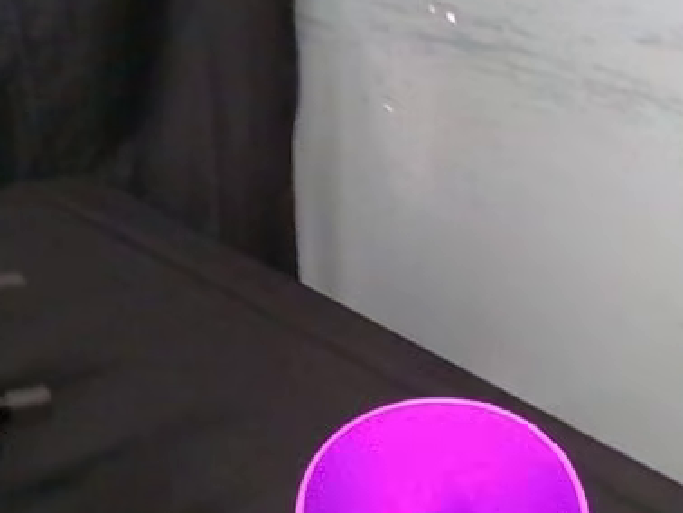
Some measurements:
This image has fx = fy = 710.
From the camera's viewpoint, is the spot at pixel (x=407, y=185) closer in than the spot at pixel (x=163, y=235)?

no

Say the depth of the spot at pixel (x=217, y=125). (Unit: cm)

around 87.1 centimeters

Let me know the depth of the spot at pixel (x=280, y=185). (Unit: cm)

around 86.5 centimeters

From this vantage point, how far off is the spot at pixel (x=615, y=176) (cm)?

around 65.9 centimeters

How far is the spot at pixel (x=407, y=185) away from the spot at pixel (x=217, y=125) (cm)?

around 23.6 centimeters

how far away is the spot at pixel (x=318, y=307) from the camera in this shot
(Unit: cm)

around 58.4 centimeters

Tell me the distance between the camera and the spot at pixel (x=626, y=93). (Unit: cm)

around 63.0 centimeters

